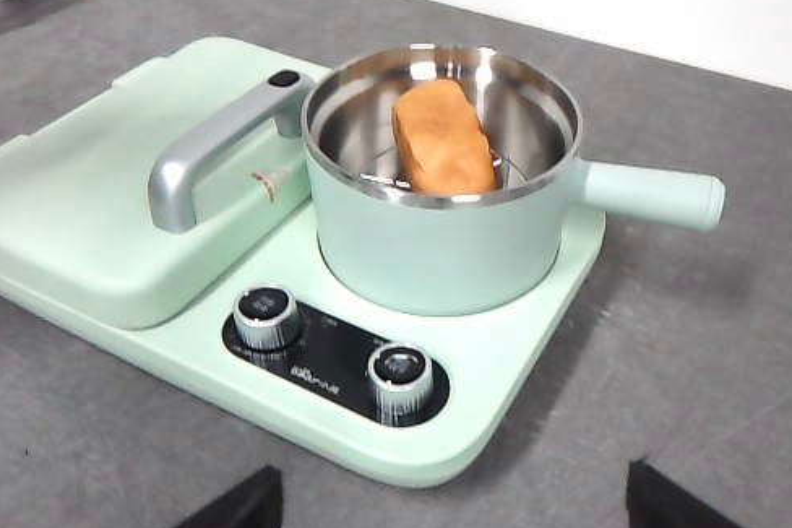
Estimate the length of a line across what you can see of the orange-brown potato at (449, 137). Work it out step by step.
True span ≈ 4.9 cm
Edges: (399, 149), (483, 130)
Span in pixels = √((483 − 399)² + (149 − 130)²) = 86 px
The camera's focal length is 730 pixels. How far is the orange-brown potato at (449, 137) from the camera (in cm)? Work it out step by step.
Distance from the camera = focal length × true span ÷ span in pixels = 730 × 4.9 ÷ 86 = 41.6 cm
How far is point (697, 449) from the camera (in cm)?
43.1
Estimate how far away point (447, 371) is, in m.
0.39
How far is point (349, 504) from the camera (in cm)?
39.7
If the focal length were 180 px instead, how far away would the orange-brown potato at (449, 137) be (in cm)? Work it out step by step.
Distance from the camera = focal length × true span ÷ span in pixels = 180 × 4.9 ÷ 86 = 10.3 cm
